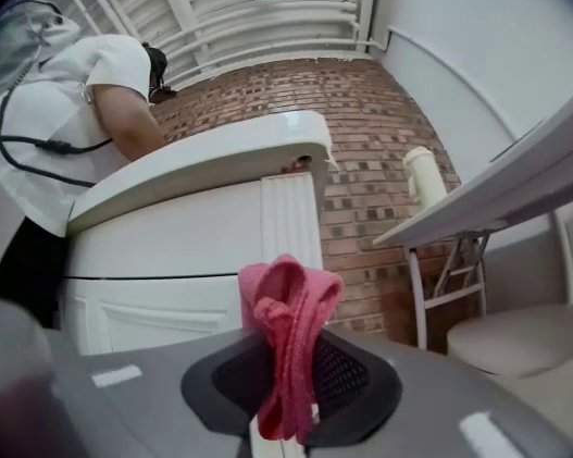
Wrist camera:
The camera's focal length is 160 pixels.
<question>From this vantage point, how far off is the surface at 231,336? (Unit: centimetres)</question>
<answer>7.1</answer>
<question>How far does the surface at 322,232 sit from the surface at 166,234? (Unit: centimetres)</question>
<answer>55.7</answer>
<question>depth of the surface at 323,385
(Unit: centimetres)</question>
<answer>7.1</answer>
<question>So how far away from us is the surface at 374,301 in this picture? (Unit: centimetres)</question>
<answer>53.6</answer>
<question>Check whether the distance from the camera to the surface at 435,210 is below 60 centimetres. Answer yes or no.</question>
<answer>yes</answer>
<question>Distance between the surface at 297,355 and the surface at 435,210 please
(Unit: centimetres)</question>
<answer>32.7</answer>
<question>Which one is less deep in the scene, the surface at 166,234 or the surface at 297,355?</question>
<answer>surface at 297,355</answer>
